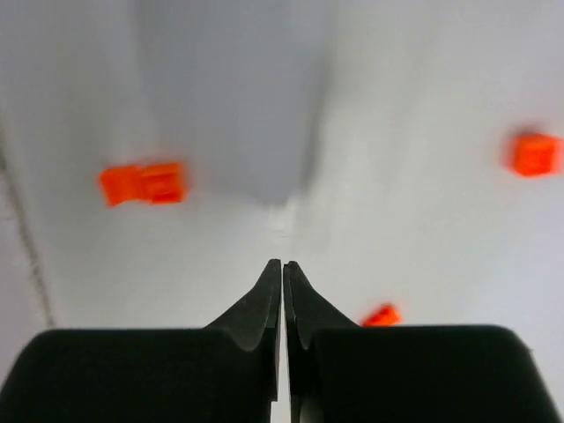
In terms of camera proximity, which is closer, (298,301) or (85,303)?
(298,301)

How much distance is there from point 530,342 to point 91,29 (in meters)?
0.304

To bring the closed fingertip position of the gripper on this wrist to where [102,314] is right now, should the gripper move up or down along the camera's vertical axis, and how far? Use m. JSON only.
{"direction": "down", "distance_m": 0.034}

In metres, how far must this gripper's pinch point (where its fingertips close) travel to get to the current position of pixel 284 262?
0.034

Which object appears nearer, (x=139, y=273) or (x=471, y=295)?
(x=139, y=273)

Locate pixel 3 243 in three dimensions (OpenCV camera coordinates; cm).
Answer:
(-13.1, 1.3, 15.7)

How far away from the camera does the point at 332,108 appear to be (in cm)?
14.4

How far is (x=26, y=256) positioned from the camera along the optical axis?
0.532ft

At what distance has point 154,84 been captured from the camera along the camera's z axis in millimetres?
134

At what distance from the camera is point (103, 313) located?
19.2 cm

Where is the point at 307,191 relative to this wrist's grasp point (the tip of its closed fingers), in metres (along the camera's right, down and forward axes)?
(0.012, -0.033, 0.014)

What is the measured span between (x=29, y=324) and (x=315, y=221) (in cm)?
16.3

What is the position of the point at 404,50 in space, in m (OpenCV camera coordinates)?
(0.046, -0.065, 0.135)

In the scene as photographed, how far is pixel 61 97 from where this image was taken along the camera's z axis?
13.3cm

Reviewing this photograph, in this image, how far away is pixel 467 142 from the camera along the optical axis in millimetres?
156

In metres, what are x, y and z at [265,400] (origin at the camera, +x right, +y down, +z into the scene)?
(-0.004, 0.032, 0.060)

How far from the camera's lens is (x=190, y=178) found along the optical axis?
0.508ft

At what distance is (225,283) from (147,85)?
4.12 inches

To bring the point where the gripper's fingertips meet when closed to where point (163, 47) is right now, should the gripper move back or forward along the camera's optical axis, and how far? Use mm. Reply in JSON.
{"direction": "back", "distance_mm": 22}

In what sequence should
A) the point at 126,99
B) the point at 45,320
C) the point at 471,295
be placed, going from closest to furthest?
the point at 126,99 → the point at 45,320 → the point at 471,295

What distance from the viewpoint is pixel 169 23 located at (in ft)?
0.406

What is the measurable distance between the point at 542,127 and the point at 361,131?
83mm

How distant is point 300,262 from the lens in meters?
0.184

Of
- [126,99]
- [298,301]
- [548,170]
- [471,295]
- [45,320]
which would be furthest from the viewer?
[471,295]

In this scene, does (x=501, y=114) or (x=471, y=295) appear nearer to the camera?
(x=501, y=114)

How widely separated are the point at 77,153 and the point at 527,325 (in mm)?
277
